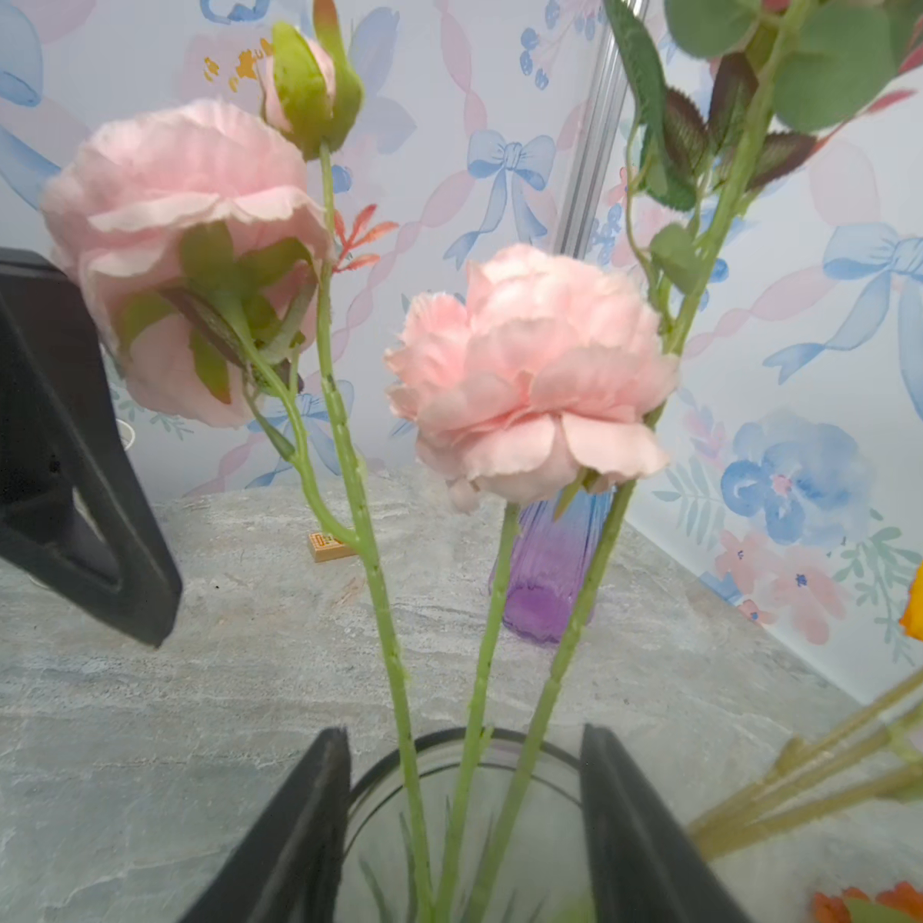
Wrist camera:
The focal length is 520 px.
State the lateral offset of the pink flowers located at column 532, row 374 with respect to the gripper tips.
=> Right 0.013 m.
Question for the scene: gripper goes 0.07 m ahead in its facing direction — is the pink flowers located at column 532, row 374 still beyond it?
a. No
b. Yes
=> a
